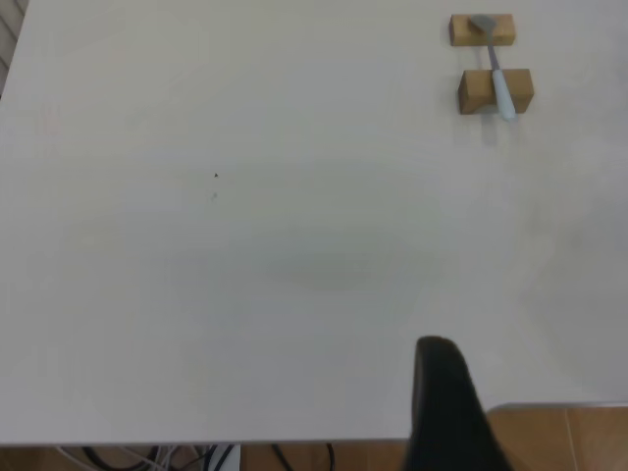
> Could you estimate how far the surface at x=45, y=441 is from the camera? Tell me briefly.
Somewhere near 45.2 cm.
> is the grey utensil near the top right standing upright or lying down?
It's lying down, resting across the wooden blocks.
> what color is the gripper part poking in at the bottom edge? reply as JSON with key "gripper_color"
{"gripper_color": "black"}
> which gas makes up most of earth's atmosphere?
nitrogen
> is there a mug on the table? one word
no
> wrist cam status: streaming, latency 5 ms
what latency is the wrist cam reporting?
The wrist cam is reporting a latency of 5 ms.
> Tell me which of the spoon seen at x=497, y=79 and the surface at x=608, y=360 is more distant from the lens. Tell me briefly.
the spoon seen at x=497, y=79
